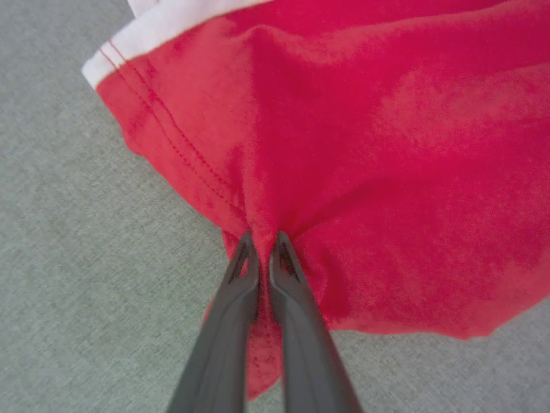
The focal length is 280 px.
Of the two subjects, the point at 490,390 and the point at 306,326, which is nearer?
the point at 306,326

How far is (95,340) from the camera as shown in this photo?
127 millimetres

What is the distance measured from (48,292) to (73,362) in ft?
0.111

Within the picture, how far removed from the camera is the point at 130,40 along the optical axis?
127 millimetres

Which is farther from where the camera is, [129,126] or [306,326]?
[129,126]

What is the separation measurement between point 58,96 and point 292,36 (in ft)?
0.401

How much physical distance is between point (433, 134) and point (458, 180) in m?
0.023

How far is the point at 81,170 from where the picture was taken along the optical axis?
135 millimetres

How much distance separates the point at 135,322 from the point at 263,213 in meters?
0.080

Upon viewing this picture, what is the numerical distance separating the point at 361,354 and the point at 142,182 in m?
0.126

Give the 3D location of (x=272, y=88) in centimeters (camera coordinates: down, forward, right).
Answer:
(-5.1, 11.9, -0.1)

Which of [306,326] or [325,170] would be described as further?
[325,170]

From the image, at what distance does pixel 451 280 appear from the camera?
0.379 ft

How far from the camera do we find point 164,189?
0.132m

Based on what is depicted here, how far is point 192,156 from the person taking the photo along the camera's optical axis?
4.62 inches

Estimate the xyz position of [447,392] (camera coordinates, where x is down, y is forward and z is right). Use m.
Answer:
(0.082, 0.123, 0.076)

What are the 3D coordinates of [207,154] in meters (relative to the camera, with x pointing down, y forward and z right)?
(-0.022, 0.116, -0.028)

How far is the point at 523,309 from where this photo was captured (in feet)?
0.395

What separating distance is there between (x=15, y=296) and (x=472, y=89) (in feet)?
0.772

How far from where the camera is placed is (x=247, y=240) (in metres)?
0.098

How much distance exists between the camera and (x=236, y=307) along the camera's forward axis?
0.069 m
